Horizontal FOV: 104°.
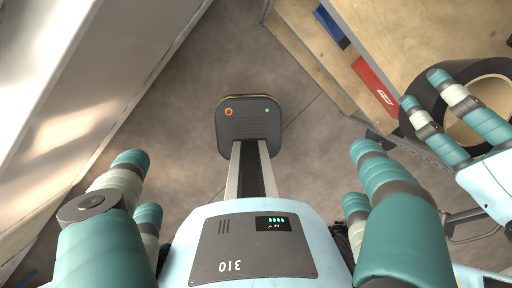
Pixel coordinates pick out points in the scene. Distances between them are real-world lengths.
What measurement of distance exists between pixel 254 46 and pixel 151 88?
0.781 meters

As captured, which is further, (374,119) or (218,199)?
(218,199)

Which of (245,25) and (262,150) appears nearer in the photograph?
(262,150)

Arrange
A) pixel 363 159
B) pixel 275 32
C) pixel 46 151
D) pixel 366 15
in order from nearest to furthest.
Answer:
pixel 363 159 → pixel 366 15 → pixel 46 151 → pixel 275 32

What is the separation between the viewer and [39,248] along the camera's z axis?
193.0 centimetres

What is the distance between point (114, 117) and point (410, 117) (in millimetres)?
1565

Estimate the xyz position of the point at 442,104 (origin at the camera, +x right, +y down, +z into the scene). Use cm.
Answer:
(20.4, -4.3, 22.1)

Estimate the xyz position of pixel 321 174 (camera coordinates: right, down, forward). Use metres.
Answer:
(0.570, 0.266, 1.758)

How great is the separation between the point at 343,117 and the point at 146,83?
4.721 feet

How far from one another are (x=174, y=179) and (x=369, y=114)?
151.2 centimetres

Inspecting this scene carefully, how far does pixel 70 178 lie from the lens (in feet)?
4.836

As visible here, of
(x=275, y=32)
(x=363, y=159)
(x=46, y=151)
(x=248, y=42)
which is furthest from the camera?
(x=248, y=42)

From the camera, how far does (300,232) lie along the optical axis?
0.380 metres

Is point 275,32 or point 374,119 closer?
point 374,119

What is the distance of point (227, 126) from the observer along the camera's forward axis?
130.7cm

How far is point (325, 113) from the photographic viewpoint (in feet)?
5.105

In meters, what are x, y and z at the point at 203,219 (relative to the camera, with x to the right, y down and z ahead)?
(-0.110, 0.159, 0.425)

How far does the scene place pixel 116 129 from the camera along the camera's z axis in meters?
1.499

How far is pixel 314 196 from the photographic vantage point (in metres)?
1.842

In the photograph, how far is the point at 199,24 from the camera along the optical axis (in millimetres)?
1300

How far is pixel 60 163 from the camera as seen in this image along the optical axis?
113.6cm

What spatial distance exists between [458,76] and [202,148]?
61.07 inches

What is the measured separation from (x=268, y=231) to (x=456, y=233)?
2.789 metres
